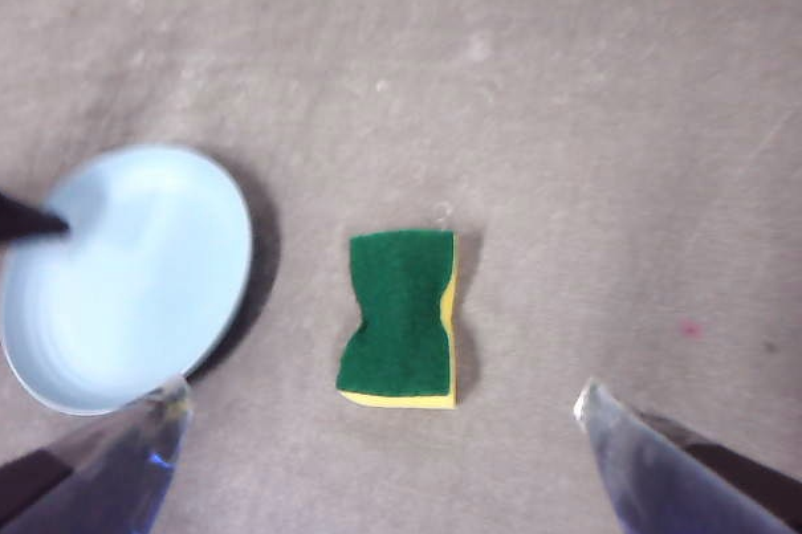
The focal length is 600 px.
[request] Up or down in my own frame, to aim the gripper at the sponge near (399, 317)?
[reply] down
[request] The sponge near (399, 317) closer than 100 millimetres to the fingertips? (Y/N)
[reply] N
